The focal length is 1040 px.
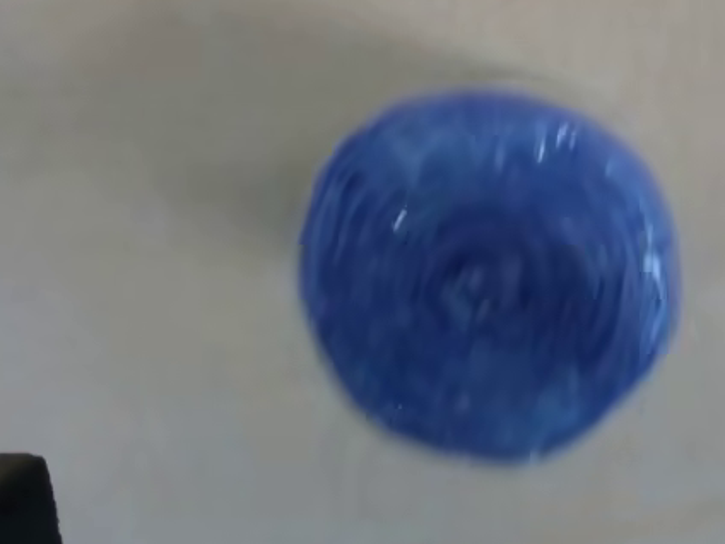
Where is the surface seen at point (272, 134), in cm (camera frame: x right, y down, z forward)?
(-2.4, -3.7, 27.9)

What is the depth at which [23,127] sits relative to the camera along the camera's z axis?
0.951 feet

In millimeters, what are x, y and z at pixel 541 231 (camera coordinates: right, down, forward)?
(27, -6, 155)

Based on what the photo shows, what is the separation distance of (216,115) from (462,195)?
0.138 m

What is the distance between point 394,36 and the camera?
0.269 m

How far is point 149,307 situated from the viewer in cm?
29.5

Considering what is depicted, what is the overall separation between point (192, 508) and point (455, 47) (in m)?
0.151

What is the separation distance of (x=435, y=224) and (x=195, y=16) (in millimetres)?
143

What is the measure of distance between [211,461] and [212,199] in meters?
0.075

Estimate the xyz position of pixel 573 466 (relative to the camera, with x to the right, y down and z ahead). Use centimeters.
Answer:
(5.8, 5.4, 28.5)

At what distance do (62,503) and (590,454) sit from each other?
153 mm

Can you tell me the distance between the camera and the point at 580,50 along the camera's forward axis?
10.31 inches

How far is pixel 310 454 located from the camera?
29.7cm

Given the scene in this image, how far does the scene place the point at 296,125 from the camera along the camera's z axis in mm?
278

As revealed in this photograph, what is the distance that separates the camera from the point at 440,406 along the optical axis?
164 millimetres

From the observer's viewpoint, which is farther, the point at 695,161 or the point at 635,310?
the point at 695,161

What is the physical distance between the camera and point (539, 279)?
0.510 feet

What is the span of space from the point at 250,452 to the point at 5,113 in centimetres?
11.4

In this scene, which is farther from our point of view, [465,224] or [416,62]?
[416,62]

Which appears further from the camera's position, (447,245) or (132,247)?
(132,247)

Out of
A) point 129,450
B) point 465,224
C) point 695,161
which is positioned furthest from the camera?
point 129,450

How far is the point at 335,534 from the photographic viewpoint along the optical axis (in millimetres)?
300

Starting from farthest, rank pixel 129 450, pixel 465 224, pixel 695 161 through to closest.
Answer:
pixel 129 450
pixel 695 161
pixel 465 224
